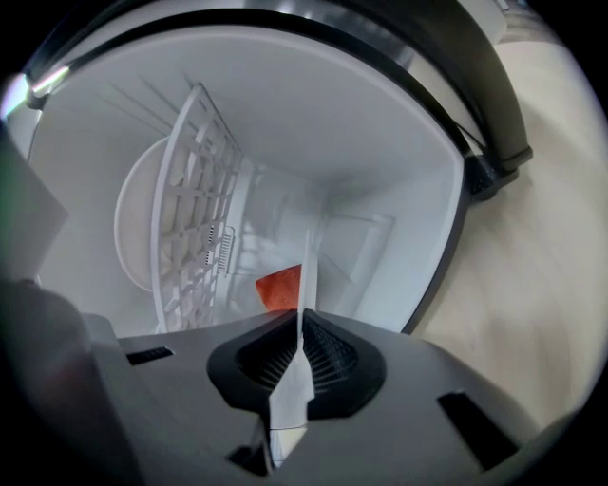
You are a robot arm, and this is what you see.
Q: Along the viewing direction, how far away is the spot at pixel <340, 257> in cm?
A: 17.4 cm.
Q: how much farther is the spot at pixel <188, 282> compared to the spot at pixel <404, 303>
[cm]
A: 4.4 cm.
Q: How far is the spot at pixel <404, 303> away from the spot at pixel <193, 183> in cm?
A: 19.1 cm.
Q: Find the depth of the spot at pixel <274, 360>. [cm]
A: 7.3 cm.
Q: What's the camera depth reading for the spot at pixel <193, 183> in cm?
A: 9.9 cm.
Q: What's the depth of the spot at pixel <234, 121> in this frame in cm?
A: 9.7 cm.
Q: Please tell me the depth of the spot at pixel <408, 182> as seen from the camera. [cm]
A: 9.3 cm.
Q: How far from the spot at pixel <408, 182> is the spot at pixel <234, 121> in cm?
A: 15.6 cm.
